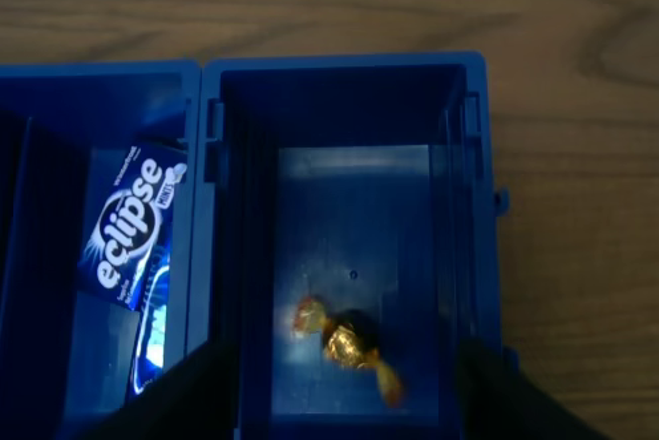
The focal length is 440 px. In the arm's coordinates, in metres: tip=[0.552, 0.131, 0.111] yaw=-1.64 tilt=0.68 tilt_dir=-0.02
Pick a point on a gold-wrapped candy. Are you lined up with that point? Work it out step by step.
Gold-wrapped candy: pixel (354, 338)
Going straight down, the gripper lands at: (362, 311)
Gap right in the image ≈ -0.003 m
Gap up in the image ≈ -0.012 m
Image right, in the arm's axes = (cos(yaw), sin(yaw)) = (cos(-1.64), sin(-1.64)) = (-0.069, -0.998)
Image up, in the arm's axes = (-sin(yaw), cos(yaw)) = (0.998, -0.069)
Move = gap right × image right + gap up × image up = -0.003 × (-0.069, -0.998) + (-0.012) × (0.998, -0.069) = (-0.012, 0.004) m
New position = tip + move = (0.552, 0.131) + (-0.012, 0.004) = (0.540, 0.135) m
Distance to move = √((-0.012)² + 0.004²) = 0.013 m
Lined up (within 0.02 m)? 0.013 < 0.02, so yes
